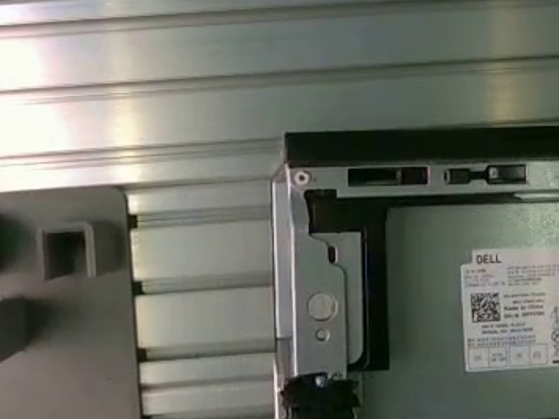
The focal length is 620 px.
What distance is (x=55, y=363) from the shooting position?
365 mm

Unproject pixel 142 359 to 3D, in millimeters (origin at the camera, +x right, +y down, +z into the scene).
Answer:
(-82, 89, 374)

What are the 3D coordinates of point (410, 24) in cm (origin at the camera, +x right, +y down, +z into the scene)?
(8.0, -11.3, 37.5)

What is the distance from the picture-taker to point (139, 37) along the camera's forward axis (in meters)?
0.370

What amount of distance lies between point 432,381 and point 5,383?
26.1cm

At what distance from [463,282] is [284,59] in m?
0.203

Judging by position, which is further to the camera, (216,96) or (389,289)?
(216,96)

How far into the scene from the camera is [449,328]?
0.717 feet

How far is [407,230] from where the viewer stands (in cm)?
21.6

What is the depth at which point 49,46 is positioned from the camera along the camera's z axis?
0.368 m

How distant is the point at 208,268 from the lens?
14.68 inches

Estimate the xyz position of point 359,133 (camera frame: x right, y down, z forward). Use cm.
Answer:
(2.6, -2.5, 20.4)

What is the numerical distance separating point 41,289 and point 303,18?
0.733 feet

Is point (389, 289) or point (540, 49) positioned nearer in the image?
point (389, 289)

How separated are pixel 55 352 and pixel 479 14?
324 millimetres

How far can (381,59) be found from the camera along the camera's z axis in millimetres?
375

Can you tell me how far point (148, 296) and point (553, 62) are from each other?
28.4 cm

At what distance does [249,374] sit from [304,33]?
0.206 m

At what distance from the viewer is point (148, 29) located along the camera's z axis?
370mm

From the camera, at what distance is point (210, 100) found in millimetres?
372

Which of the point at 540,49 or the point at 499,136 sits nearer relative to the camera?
the point at 499,136
